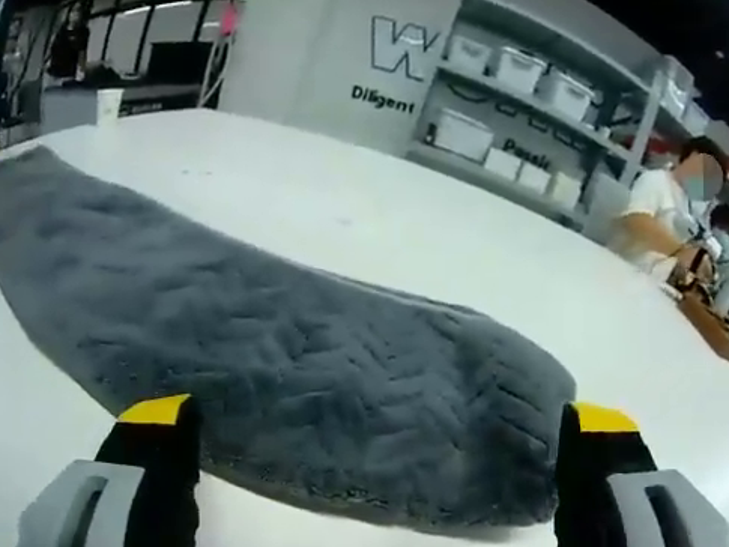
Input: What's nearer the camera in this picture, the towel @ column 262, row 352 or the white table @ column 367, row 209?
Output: Should be the towel.
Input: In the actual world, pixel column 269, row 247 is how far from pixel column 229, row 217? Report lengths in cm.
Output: The distance is about 6.7cm.
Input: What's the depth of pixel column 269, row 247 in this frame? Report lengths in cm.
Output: Roughly 26.7cm.
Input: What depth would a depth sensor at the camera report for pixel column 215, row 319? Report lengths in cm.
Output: The camera is 16.7cm from pixel column 215, row 319.
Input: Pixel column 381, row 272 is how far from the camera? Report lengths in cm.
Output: 28.5cm from the camera.
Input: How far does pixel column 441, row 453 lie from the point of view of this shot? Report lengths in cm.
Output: Depth: 13.4cm.
